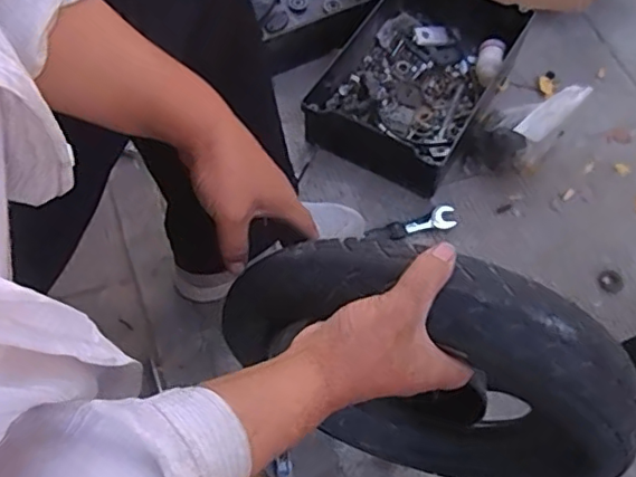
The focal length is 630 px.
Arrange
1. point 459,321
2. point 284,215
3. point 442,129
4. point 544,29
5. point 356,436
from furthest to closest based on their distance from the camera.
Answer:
point 544,29
point 442,129
point 356,436
point 284,215
point 459,321

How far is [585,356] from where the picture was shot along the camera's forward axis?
40.0 centimetres

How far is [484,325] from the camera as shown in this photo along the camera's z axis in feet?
1.279

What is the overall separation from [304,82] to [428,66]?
194 mm

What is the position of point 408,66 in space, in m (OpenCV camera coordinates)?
(0.140, -0.264, 1.010)

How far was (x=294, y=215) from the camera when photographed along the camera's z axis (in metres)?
0.491

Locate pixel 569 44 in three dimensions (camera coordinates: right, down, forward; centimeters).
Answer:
(40.4, -30.9, 105.6)

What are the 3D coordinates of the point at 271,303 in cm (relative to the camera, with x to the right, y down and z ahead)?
(-3.6, 5.1, 47.8)

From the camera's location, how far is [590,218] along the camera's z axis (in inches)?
35.13

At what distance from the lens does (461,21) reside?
1.021m

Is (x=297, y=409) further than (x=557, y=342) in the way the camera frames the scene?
No

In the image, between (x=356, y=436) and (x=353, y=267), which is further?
(x=356, y=436)

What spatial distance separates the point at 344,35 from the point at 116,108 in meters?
0.666

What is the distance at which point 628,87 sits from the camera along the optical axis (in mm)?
1025

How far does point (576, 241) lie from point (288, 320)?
55.4cm

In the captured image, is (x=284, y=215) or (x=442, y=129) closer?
(x=284, y=215)

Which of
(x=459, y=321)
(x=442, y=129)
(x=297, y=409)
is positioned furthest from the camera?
(x=442, y=129)

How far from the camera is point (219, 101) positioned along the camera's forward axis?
1.470 ft

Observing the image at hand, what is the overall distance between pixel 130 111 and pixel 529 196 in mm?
647

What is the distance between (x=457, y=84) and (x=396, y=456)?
23.52 inches

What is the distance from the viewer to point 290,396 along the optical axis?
1.107 ft

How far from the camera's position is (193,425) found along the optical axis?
30.9cm

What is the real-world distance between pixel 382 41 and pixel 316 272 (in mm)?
682
